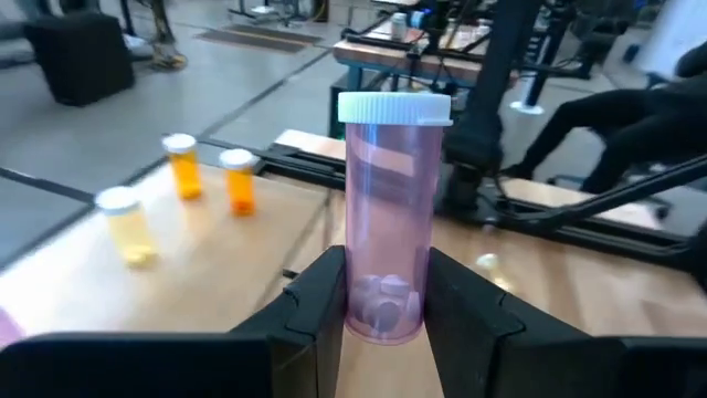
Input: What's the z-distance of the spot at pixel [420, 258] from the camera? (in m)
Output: 0.09
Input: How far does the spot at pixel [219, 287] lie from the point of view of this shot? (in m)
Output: 0.28
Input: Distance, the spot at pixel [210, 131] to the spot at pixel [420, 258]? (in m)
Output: 2.71
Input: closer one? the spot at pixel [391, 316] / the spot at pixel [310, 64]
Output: spot at pixel [391, 316]
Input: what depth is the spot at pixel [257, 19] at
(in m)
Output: 4.87
